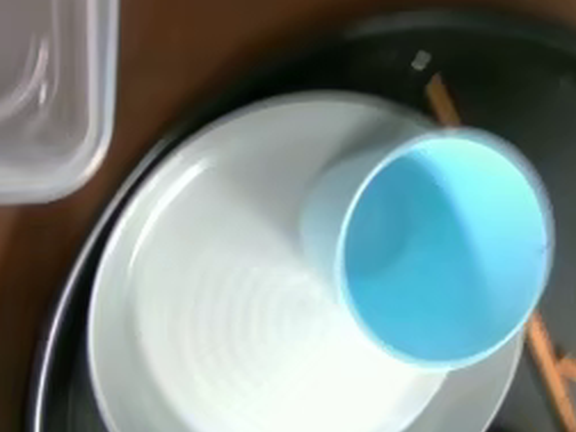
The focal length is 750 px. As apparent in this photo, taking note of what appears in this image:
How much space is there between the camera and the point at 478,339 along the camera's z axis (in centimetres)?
25.2

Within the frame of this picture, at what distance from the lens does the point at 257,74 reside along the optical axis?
295 millimetres

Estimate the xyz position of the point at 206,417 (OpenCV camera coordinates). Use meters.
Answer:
(-0.034, 0.086, 0.318)

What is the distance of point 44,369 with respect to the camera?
0.287 m

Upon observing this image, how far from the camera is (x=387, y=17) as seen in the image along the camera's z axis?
1.011 ft

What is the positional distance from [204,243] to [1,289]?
0.081 meters

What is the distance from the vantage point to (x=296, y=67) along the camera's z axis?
0.992 ft

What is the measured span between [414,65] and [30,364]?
199mm

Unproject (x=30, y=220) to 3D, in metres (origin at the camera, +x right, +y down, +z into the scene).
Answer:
(-0.100, 0.002, 0.297)

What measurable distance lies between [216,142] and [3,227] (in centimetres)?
8.8

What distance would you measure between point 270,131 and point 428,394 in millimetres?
144

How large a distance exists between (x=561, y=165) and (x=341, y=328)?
13.1 cm

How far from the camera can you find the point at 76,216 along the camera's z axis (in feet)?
0.988

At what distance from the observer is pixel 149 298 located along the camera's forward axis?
305 mm

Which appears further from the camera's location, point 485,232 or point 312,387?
point 312,387

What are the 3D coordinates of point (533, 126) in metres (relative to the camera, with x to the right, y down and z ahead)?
(0.115, -0.041, 0.340)

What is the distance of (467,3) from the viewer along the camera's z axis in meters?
0.329

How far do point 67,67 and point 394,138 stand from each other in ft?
0.444

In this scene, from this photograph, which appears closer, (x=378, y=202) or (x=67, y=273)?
(x=67, y=273)

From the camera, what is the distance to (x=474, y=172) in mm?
278

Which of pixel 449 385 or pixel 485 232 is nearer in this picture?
pixel 485 232
